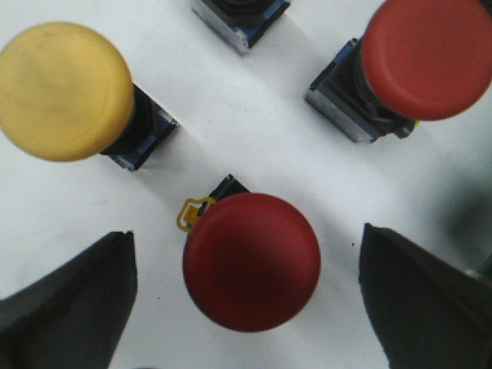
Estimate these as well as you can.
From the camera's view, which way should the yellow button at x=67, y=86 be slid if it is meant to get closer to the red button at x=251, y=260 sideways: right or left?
right
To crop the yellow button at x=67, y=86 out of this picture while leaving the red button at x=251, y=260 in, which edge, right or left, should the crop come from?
left
